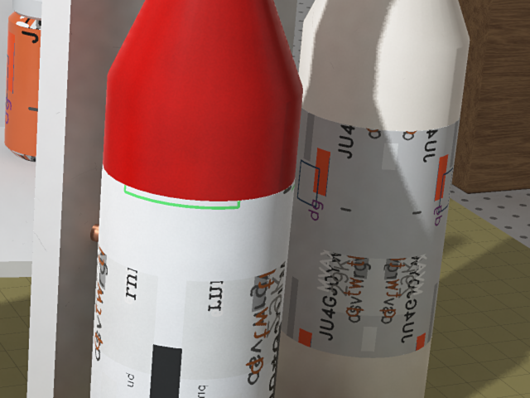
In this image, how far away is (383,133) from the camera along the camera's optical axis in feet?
2.32

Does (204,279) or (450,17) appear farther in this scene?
(450,17)

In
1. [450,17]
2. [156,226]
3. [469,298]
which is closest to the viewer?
[156,226]

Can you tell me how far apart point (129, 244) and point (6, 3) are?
529mm

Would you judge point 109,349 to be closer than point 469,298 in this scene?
Yes

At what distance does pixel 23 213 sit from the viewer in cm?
97.4

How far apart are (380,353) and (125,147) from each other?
0.648ft

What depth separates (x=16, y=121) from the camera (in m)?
1.06

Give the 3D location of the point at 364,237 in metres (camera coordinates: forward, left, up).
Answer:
(0.725, -0.045, -0.017)

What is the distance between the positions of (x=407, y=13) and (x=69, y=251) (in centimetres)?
18.1

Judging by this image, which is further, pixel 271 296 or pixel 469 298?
pixel 469 298

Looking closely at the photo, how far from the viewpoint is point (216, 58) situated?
58.9cm

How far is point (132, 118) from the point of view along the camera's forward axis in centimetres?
60.0

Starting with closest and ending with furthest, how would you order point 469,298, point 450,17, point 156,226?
point 156,226 → point 450,17 → point 469,298

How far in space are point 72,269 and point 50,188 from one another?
42 millimetres

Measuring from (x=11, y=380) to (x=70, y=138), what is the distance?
0.15 meters

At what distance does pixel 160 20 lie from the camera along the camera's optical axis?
0.60 m

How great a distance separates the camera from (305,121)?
0.73 metres

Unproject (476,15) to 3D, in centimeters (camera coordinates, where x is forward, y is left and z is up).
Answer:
(321.9, -42.3, 36.7)

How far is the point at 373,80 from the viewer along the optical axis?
2.300 feet

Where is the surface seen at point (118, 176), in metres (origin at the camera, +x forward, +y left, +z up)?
(0.612, 0.056, 0.009)

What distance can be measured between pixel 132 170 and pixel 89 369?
0.17 meters

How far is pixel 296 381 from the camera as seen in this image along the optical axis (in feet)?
2.49
